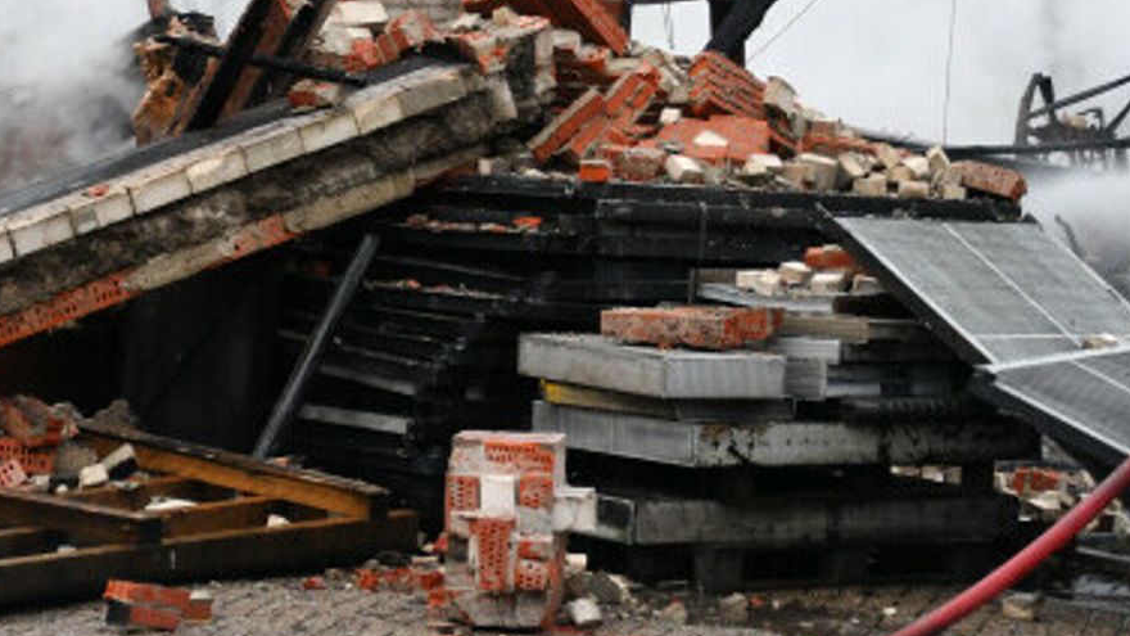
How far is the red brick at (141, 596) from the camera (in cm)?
690.6
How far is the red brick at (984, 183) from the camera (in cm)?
1018.0
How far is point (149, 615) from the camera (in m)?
6.836
